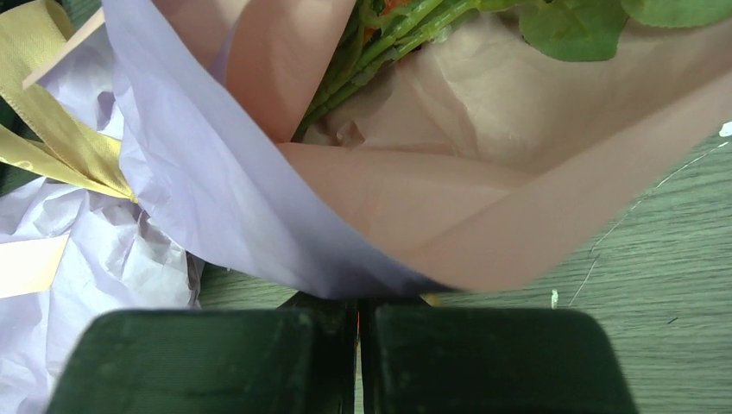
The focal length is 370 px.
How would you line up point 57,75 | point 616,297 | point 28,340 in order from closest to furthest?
point 57,75
point 616,297
point 28,340

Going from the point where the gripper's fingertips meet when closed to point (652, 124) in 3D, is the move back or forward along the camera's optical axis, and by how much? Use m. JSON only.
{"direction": "back", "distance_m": 0.032}

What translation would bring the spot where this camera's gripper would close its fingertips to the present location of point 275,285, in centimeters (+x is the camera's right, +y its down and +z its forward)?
(-4.4, 2.3, 4.2)

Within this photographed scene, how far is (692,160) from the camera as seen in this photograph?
0.13 m

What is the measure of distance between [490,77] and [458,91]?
1.3cm

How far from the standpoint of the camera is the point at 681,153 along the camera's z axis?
0.12 metres

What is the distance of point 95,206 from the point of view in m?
0.14

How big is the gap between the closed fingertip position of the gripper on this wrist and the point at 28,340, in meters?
0.18

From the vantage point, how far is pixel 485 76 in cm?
14.2

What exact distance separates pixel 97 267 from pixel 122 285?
0.01 meters

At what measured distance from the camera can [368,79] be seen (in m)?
0.15

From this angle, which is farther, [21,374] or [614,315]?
[21,374]

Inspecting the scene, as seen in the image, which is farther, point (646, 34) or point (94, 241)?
point (94, 241)

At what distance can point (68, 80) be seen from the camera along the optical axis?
0.380ft

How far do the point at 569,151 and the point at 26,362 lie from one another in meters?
0.27

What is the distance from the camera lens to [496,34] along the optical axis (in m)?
0.14

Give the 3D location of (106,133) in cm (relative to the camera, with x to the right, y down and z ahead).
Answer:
(-9.2, -2.6, 12.9)

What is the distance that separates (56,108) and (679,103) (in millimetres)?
209

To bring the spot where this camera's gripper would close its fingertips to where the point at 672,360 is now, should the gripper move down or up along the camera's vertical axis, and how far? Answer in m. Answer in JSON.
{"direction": "down", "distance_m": 0.039}

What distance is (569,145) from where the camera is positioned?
132mm

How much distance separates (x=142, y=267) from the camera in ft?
0.47

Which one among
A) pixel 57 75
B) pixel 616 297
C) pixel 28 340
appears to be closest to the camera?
pixel 57 75

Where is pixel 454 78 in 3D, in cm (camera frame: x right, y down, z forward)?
(3.4, -5.1, 14.6)

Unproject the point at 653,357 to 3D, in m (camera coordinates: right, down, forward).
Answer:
(0.105, 0.055, 0.136)

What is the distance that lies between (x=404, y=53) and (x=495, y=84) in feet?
0.12

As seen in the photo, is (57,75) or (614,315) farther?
(614,315)

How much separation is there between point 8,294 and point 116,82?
0.11 meters
